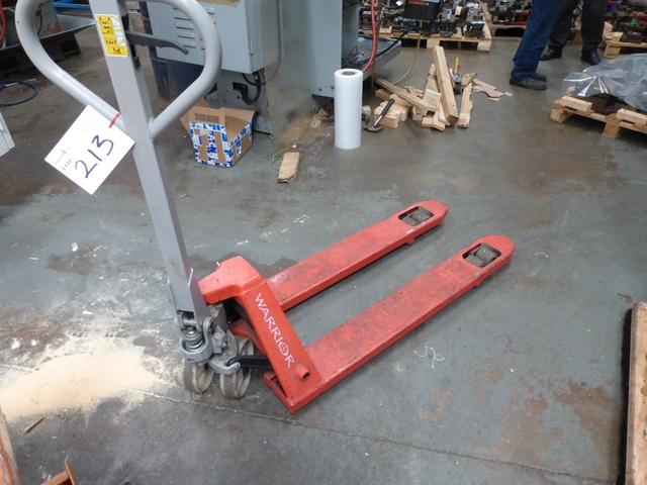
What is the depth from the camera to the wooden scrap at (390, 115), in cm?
330.5
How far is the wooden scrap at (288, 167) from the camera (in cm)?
279.3
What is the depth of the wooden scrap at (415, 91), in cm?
374.8
